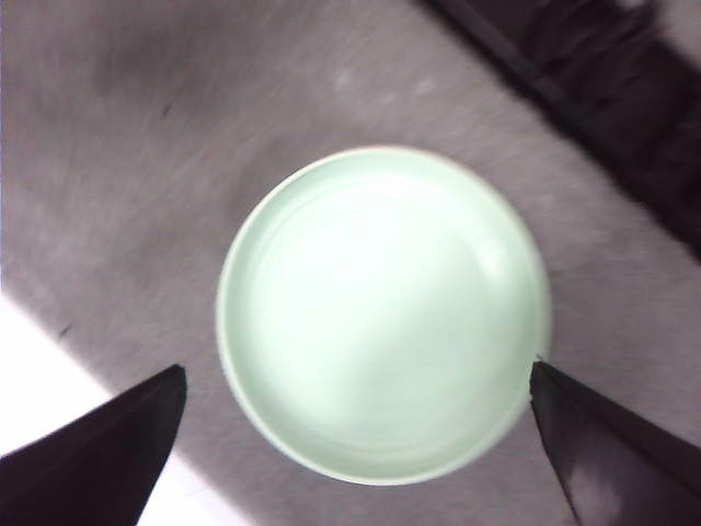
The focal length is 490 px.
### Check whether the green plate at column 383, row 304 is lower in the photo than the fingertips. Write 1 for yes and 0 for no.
0

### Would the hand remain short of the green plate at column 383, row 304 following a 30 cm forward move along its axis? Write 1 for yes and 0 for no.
0

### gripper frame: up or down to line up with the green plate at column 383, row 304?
down

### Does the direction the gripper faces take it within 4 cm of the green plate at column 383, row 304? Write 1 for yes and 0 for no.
0

